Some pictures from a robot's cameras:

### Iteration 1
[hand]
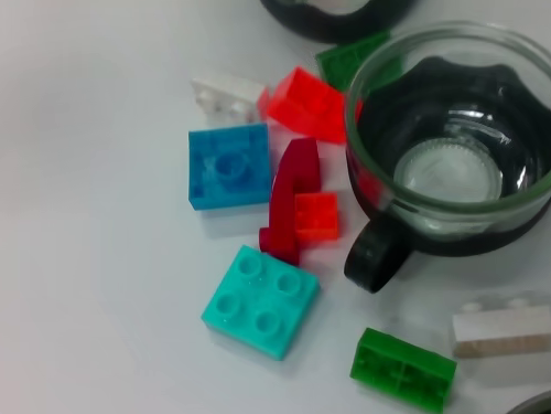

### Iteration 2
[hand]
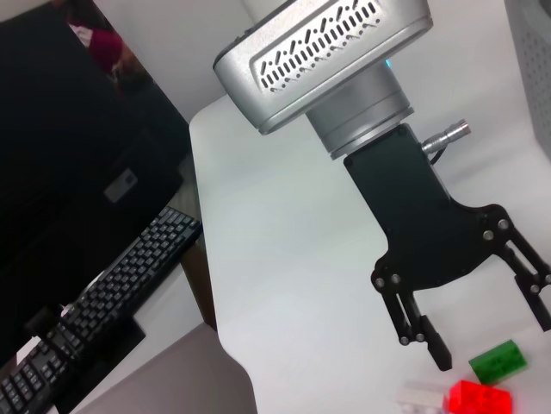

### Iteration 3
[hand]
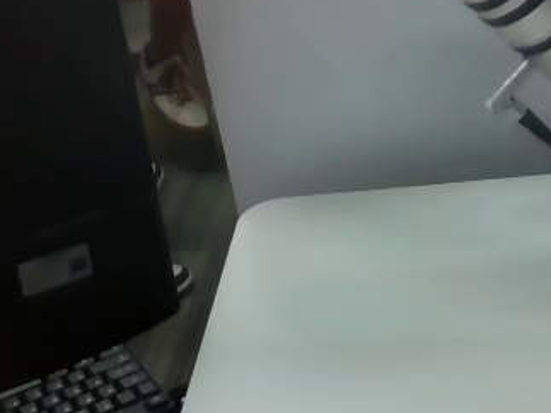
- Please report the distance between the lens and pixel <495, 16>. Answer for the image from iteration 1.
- 28.7 centimetres.
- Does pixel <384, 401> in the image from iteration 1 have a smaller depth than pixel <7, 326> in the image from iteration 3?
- Yes.
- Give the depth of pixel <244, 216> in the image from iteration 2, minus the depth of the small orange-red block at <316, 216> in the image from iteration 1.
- 31.3 centimetres.
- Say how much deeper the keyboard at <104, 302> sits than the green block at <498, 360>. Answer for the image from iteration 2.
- 53.6 centimetres.
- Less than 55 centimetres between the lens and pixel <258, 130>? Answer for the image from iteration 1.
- Yes.
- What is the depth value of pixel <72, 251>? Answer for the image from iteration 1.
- 26.4 centimetres.
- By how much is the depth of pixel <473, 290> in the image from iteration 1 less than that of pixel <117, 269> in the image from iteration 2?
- 67.9 centimetres.
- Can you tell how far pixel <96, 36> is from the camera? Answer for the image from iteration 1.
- 31.5 centimetres.
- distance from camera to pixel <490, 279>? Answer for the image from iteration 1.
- 23.5 centimetres.
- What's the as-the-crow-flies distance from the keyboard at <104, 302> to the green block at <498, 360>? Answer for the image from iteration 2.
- 69.1 centimetres.
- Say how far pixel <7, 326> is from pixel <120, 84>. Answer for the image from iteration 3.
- 19.4 centimetres.
